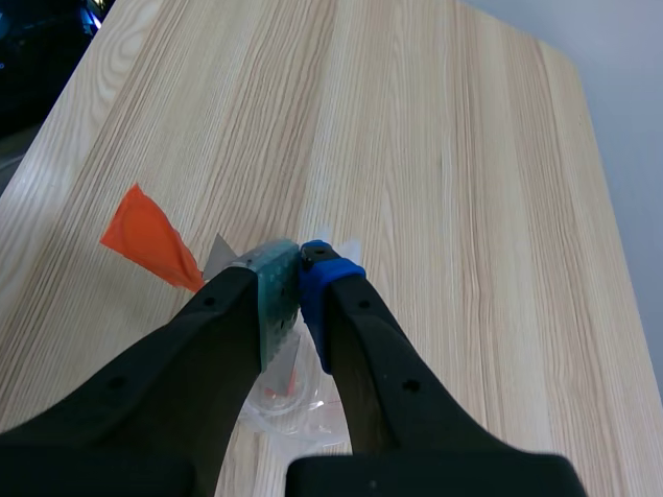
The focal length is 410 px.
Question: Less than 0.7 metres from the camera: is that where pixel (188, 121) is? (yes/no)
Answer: yes

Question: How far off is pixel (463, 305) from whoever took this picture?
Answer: 0.365 metres

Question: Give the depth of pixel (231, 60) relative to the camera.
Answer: 0.387 metres

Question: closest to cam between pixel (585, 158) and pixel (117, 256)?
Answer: pixel (117, 256)

